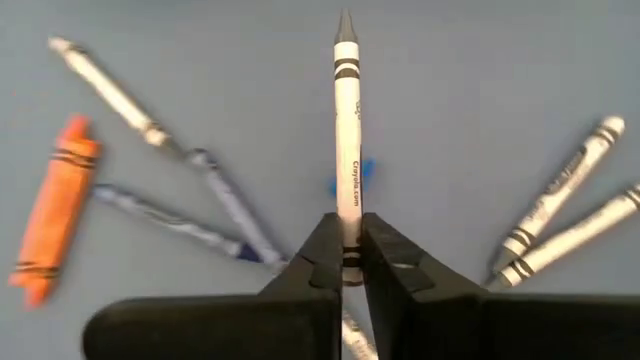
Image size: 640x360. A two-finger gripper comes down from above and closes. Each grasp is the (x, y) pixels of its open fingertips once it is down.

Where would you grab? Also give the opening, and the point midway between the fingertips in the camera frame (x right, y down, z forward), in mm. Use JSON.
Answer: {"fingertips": [[99, 119], [138, 76]], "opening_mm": 31, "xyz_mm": [-106, -43, 171]}

